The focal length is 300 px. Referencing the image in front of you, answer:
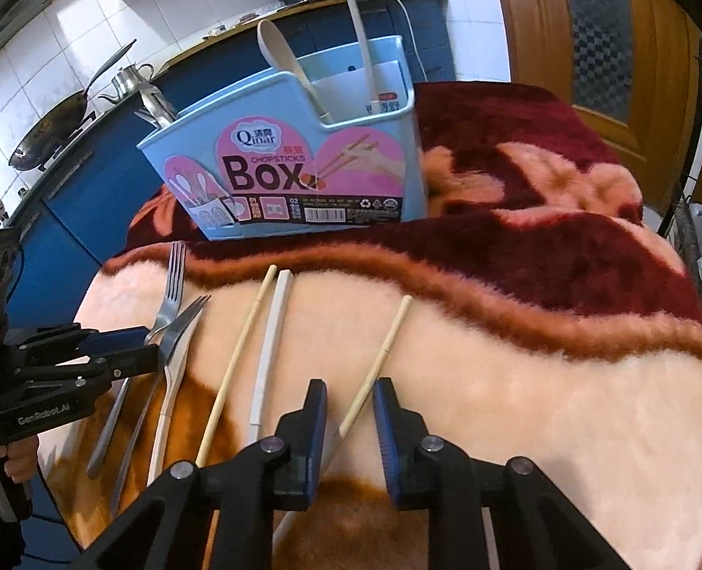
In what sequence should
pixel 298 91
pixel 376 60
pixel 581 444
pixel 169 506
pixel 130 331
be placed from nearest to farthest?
pixel 169 506 → pixel 581 444 → pixel 298 91 → pixel 376 60 → pixel 130 331

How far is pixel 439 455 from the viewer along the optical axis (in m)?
0.069

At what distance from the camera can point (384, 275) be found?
15.9 centimetres

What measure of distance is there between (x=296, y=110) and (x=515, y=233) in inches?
5.23

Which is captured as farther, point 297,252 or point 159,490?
point 297,252

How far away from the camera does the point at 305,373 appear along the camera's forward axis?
0.443 feet

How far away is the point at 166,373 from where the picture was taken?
0.503 ft

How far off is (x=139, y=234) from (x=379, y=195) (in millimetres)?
324

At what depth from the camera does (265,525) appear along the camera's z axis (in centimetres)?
4.7

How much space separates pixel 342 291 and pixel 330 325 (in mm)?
21

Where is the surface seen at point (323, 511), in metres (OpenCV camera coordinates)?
(-0.011, 0.089, 0.093)

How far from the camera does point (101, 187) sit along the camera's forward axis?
0.513 metres

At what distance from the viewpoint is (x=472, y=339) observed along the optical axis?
123mm

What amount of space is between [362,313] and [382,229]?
0.199 ft

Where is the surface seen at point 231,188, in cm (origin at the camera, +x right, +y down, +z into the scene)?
(-7.9, -6.6, 18.3)

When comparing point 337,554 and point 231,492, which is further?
point 337,554

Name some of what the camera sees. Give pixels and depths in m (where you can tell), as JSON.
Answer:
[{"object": "spoon", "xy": [287, 55]}, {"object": "white chopstick", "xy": [270, 349], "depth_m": 0.146}, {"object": "bamboo chopstick", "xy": [382, 356], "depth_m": 0.129}, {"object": "blue chopstick box", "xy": [297, 168], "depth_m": 0.163}]

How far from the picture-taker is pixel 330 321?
15.0 cm
